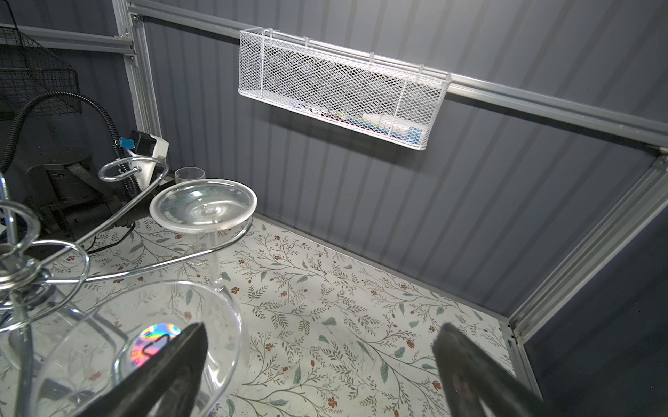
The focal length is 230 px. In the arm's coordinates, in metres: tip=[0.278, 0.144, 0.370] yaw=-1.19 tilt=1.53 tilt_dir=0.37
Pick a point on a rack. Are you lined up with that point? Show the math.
Rack: at (381, 100)
Spot straight below the gripper: below the image
Offset right in the image: about 0.105 m
Offset up in the image: about 0.394 m
Image right, in the arm's axes = (cos(yaw), sin(yaw)) = (cos(-1.19), sin(-1.19)) = (0.372, -0.928)
Image up, in the arm's axes = (-sin(yaw), cos(yaw)) = (0.928, 0.372)
Move = offset right * image right + offset up * image up = 0.105 * (0.372, -0.928) + 0.394 * (0.928, 0.372) = (0.405, 0.049) m
Target = tip + move = (0.278, 0.144) + (0.405, 0.049) = (0.683, 0.193) m
Distance to move = sqrt(0.405^2 + 0.049^2) = 0.408 m
Lined up (within 0.02 m)? 0.408 >= 0.02, so no
